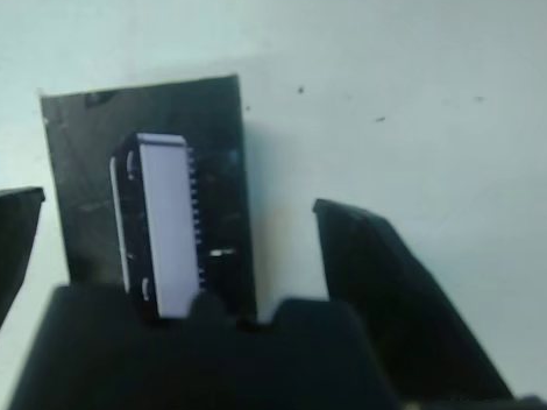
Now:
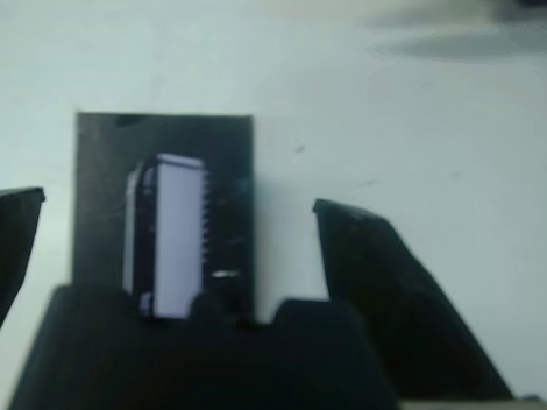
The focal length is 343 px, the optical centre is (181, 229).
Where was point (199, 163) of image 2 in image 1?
[182, 140]
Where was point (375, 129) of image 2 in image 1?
[386, 56]
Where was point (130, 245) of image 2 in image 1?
[121, 234]
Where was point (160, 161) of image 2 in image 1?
[140, 142]
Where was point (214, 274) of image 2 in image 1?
[209, 253]
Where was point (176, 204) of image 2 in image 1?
[162, 187]
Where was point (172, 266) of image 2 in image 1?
[166, 251]
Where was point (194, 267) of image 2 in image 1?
[189, 252]
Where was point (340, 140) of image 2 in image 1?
[345, 74]
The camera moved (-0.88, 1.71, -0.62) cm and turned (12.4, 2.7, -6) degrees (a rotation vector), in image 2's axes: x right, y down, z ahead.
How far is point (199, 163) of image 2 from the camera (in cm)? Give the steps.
In image 1: (182, 140)
Lens distortion: small
Corrected for the turn = (182, 140) rotated by (-12.4, -2.7, 6) degrees = (171, 216)
Parallax in y = 216 - 163 = 53 px
Pixels from centre = 216 - 229 = -13 px
Depth = (focal length * move down - pixels from centre * move ahead) / parallax = (343 * 1.71 - (-13) * (-0.62)) / 53 = (586.53 - 8.06) / 53 = 578.47 / 53 = 10.9 cm
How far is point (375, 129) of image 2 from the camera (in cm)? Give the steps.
In image 1: (386, 56)
Lens distortion: small
Corrected for the turn = (386, 56) rotated by (-12.4, -2.7, 6) degrees = (363, 163)
Parallax in y = 163 - 129 = 34 px
Pixels from centre = 163 - 229 = -66 px
Depth = (focal length * move down - pixels from centre * move ahead) / parallax = (343 * 1.71 - (-66) * (-0.62)) / 34 = (586.53 - 40.92) / 34 = 545.61 / 34 = 16.0 cm
